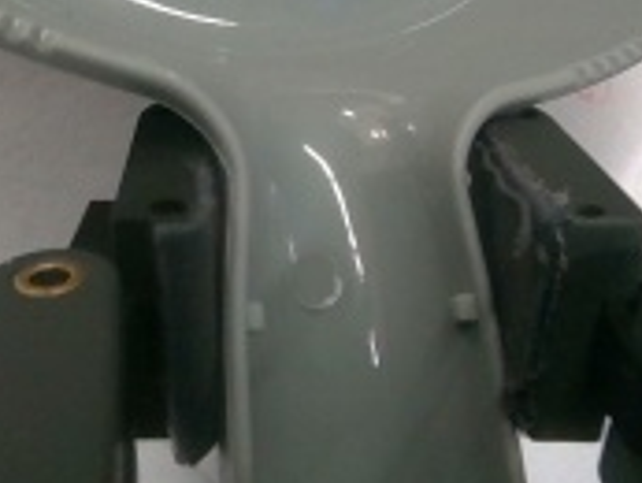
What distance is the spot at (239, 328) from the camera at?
9 cm
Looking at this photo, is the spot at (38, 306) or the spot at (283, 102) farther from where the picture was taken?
the spot at (283, 102)
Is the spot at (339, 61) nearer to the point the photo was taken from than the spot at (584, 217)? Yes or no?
no
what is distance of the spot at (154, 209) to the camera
8 cm
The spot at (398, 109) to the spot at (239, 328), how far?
3 cm
